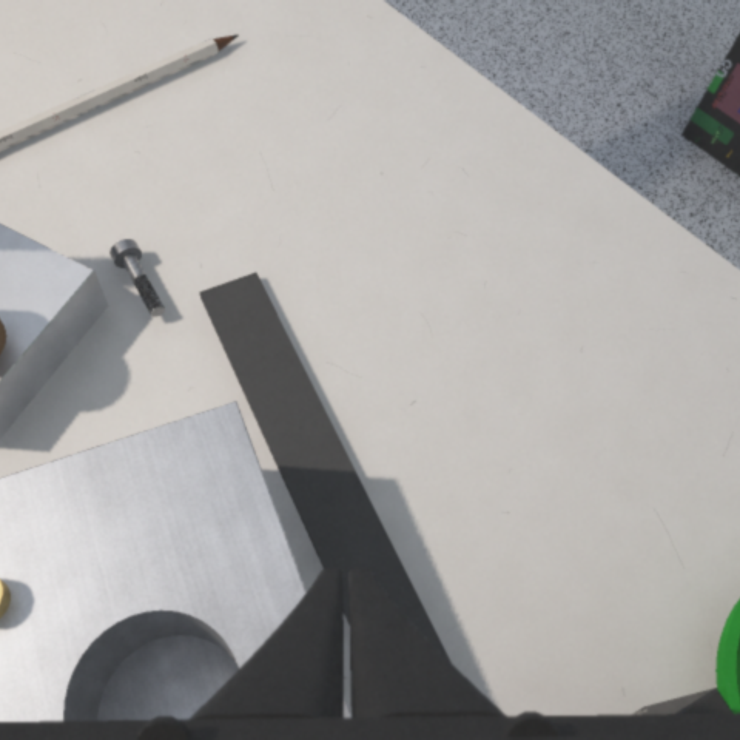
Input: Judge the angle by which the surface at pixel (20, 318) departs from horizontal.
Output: 0 deg
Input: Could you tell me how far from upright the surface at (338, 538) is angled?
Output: 90 deg
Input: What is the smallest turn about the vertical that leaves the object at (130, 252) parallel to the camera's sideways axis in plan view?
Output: 59 deg
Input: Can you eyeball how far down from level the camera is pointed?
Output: 62 deg
